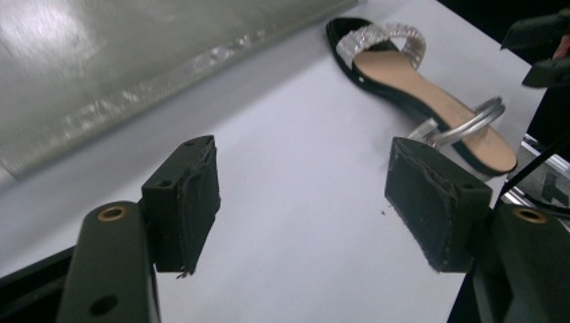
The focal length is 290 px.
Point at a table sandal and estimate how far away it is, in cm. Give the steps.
Pixel: (378, 66)
Opposite edges: (335, 18), (513, 166)
Span in pixels = √((513 - 335)² + (166 - 18)²) = 231 px
Physical span ≈ 23.9 cm
Distance = focal length · physical span / span in pixels = 290 · 23.9 / 231 = 30.0 cm
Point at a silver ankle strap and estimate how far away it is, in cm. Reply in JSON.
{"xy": [490, 111], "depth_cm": 23.3}
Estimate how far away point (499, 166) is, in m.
0.238
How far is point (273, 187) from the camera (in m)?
0.233
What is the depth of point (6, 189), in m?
0.183
